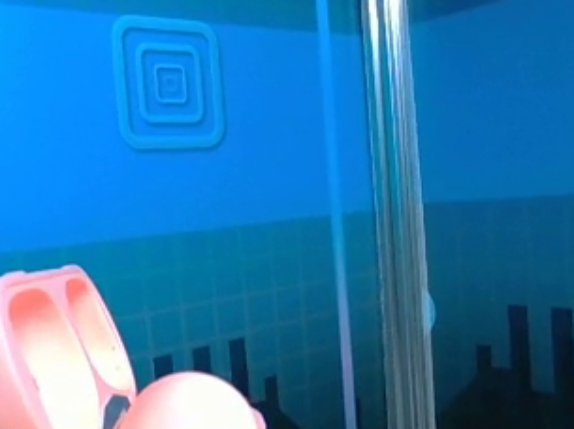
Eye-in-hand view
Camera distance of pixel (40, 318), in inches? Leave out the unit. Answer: 3.1
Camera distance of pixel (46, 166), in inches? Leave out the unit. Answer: 22.3
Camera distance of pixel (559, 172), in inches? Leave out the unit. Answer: 28.6
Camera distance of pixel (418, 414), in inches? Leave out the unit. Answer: 32.7
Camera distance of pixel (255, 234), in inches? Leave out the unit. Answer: 28.2
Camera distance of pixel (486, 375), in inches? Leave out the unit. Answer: 31.2
